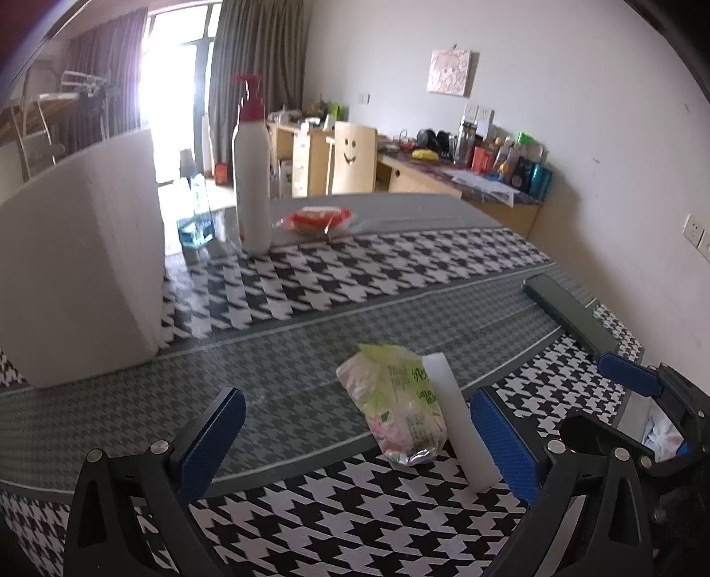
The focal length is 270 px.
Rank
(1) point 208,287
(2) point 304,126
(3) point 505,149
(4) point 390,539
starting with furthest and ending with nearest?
(2) point 304,126 > (3) point 505,149 > (1) point 208,287 > (4) point 390,539

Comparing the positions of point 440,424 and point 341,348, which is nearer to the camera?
point 440,424

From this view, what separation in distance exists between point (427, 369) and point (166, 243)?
0.35m

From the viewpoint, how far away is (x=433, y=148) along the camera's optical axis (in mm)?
1074

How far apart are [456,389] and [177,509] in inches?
7.02

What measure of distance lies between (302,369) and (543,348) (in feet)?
0.76

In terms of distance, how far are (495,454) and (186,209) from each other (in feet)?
1.16

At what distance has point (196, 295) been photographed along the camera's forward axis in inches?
9.11

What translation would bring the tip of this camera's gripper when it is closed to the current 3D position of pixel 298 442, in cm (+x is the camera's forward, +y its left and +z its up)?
(1.5, 3.5, -4.4)

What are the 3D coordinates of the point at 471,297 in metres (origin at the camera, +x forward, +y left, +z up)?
(0.276, -0.122, 0.012)

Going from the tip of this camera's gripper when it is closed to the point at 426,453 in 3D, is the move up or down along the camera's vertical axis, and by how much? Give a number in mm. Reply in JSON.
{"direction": "down", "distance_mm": 44}

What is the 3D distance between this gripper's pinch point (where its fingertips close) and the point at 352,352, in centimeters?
7.5

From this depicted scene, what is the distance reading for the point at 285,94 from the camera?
2.56 metres

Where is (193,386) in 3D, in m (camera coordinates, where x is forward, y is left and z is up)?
(0.160, 0.114, -0.054)

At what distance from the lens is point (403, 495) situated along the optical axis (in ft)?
0.42

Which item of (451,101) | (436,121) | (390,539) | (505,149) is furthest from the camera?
(436,121)

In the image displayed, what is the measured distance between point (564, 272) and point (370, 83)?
2.04 metres

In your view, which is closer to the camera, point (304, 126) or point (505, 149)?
point (505, 149)

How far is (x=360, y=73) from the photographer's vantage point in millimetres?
1605

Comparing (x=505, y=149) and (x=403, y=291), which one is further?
(x=505, y=149)

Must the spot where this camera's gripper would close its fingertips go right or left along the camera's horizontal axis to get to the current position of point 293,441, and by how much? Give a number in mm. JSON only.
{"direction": "left", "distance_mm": 37}

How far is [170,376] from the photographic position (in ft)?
0.53

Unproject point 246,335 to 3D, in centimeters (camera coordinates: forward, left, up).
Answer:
(20.4, 8.7, -2.1)

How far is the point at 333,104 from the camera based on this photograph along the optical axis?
2056 mm

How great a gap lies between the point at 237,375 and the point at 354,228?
257mm

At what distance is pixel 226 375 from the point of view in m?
0.17

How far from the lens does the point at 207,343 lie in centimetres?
19.1
